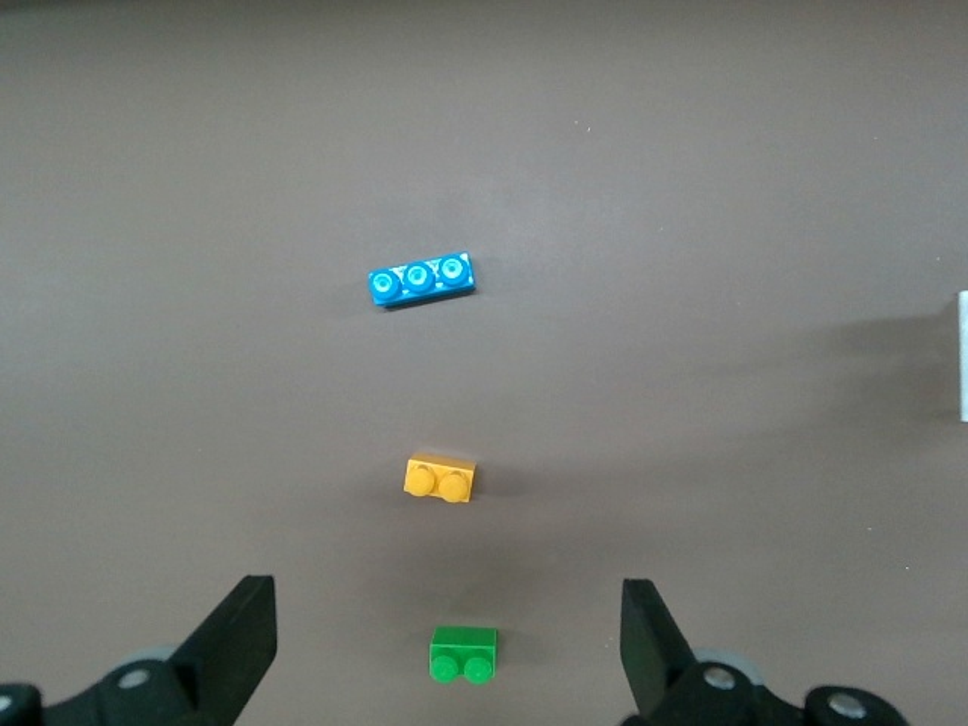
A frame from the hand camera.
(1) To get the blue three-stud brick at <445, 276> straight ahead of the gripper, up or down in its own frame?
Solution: Up.
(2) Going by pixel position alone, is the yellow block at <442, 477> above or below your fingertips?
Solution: Above.
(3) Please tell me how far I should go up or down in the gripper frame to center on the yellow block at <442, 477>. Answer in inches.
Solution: 2.8 in down.
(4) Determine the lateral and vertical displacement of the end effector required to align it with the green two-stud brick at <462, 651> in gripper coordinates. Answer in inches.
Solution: 0.6 in to the left and 9.4 in down.
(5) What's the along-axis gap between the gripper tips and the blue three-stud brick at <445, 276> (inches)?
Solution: About 15.0 in.
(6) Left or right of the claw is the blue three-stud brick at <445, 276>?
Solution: Left.
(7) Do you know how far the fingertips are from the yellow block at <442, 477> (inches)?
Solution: About 15.3 in.
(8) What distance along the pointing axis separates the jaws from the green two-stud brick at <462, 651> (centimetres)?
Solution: About 37.1 cm.
